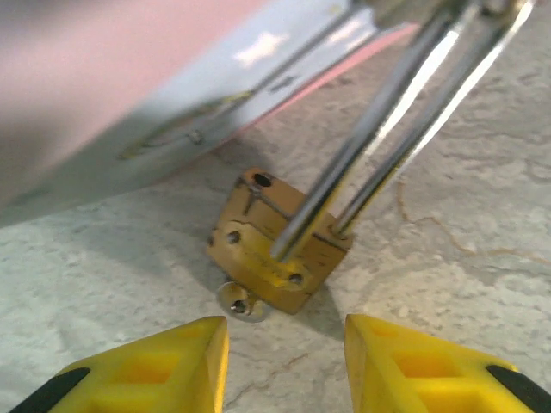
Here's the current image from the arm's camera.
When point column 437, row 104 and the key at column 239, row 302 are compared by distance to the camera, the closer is point column 437, row 104.
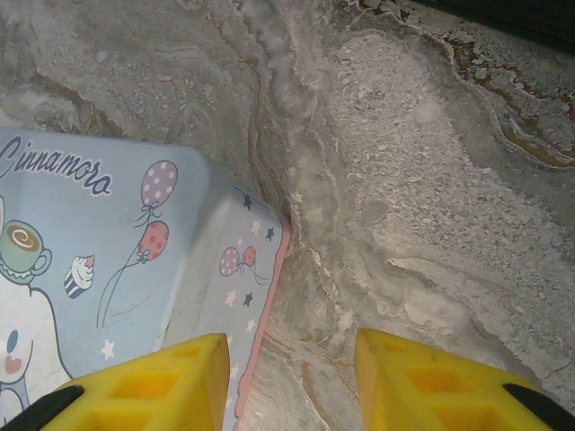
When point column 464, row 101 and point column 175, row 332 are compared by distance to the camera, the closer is point column 175, row 332.
